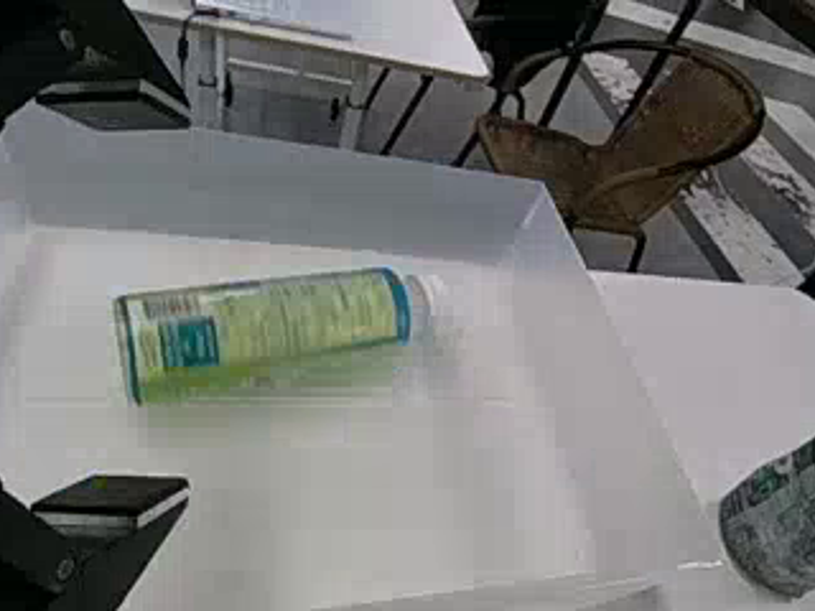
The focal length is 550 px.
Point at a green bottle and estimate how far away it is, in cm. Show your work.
Position in the image: (271, 332)
Edges: (120, 353), (437, 316)
Size in the image = sqrt((437 - 120)^2 + (353 - 316)^2) = 319 px
True size ≈ 16.4 cm
Depth = focal length * true size / size in the image = 550 * 16.4 / 319 = 28.3 cm
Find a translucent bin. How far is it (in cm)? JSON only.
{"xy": [579, 395], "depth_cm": 33.4}
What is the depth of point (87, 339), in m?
0.306
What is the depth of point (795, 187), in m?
2.812
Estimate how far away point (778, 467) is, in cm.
31.9
